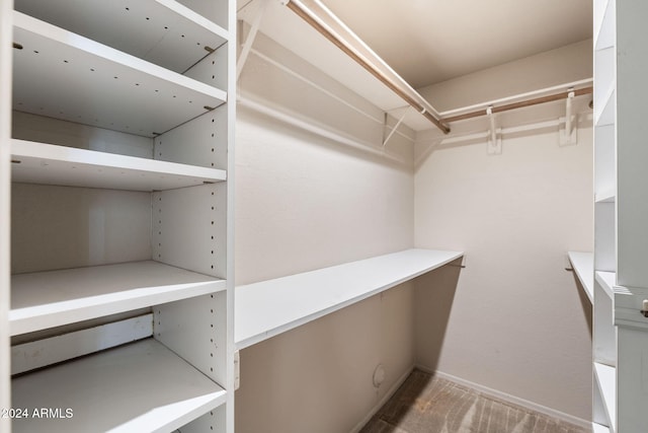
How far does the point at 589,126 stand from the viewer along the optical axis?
1.73 metres

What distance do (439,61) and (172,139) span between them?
190 centimetres

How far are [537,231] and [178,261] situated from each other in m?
2.17

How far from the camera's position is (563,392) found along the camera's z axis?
1820 mm

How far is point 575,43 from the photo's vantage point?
1772mm

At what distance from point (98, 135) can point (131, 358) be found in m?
0.59

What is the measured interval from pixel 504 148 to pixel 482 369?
1.64 meters

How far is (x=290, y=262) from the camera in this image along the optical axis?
1.27 meters

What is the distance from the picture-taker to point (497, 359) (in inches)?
80.1

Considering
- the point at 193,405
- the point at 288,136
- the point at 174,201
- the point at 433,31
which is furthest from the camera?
the point at 433,31

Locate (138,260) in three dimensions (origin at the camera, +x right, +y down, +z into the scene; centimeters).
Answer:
(-55, 13, 83)

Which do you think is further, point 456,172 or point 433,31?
point 456,172

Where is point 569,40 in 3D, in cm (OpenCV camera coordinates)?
(153, -110, 174)

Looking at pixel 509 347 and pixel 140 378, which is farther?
pixel 509 347

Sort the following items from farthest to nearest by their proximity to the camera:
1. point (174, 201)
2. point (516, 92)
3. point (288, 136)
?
1. point (516, 92)
2. point (288, 136)
3. point (174, 201)

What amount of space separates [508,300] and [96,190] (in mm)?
2398

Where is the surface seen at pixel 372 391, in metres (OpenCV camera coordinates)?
(0.31, 1.14, 1.82)

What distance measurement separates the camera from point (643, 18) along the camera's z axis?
60 centimetres

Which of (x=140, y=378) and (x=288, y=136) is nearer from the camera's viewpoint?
(x=140, y=378)

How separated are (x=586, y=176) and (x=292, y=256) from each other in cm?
190

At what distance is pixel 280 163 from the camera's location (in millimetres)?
1222

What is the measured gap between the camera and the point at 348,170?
161 centimetres

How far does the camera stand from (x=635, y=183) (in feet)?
2.01
